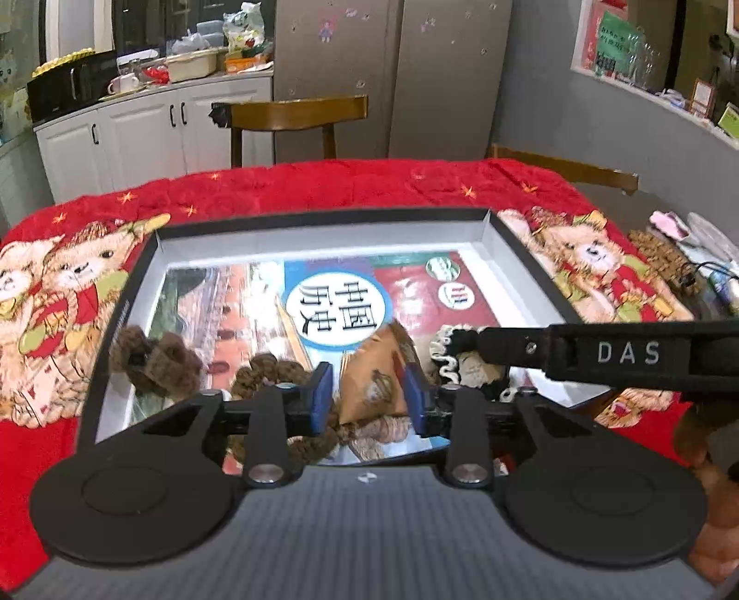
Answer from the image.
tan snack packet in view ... yes
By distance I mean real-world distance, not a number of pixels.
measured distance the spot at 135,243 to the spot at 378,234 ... 262 mm
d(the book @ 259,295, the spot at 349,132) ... 1170 mm
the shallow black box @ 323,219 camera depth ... 300 mm
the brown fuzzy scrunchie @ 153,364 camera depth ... 158 mm
